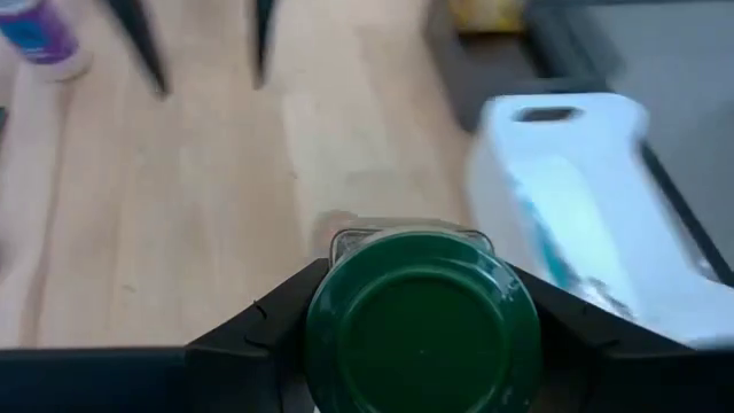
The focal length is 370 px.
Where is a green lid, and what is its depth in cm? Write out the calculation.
Position in the image: (424, 330)
Edge pixels: (306, 322), (537, 322)
Size in the image = 537 - 306 = 231 px
Physical size ~ 4.3 cm
Depth = focal length * physical size / size in the image = 370 * 4.3 / 231 = 6.9 cm
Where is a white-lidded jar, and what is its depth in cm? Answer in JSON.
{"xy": [37, 30], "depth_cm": 30.3}
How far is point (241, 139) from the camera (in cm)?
34.2
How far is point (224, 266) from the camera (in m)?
0.287
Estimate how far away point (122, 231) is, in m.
0.290
